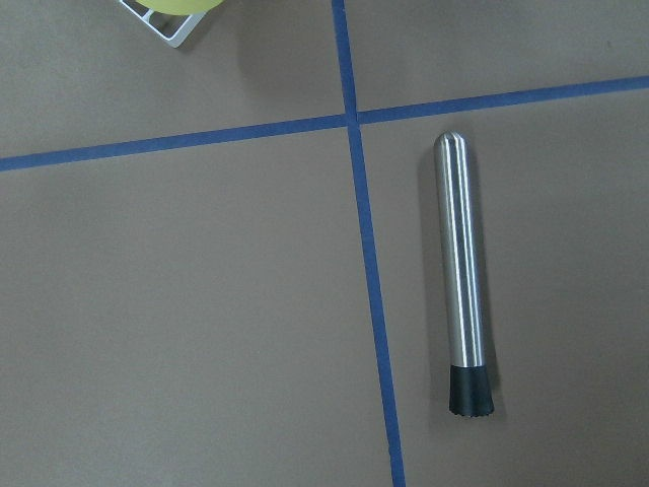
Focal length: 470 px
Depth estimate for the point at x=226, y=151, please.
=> In this image, the depth of the point at x=226, y=151 is roughly 14.4 inches.
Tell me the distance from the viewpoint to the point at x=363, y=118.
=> Along the camera's viewing axis, the point at x=363, y=118 is 14.4 inches out.
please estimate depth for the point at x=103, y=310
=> The camera depth at the point at x=103, y=310 is 14.5 inches.
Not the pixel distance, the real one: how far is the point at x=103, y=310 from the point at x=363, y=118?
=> Between the point at x=103, y=310 and the point at x=363, y=118, the distance is 9.9 inches.
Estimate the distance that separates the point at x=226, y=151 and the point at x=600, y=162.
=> A string stretched from the point at x=226, y=151 to the point at x=600, y=162 would measure 11.4 inches.
